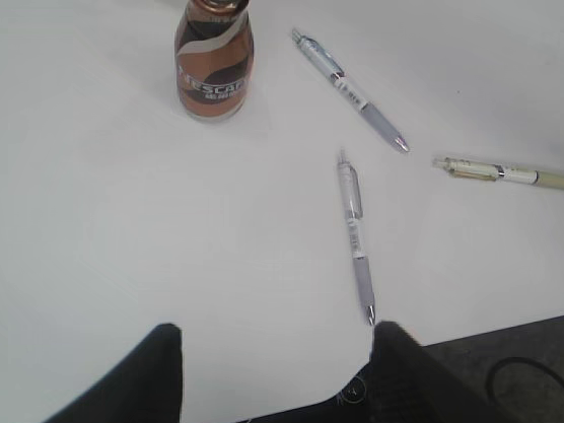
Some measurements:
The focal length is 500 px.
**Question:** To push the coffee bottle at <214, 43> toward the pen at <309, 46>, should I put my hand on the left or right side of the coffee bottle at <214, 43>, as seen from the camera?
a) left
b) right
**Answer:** a

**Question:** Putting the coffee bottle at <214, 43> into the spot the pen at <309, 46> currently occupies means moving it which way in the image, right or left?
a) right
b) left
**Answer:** a

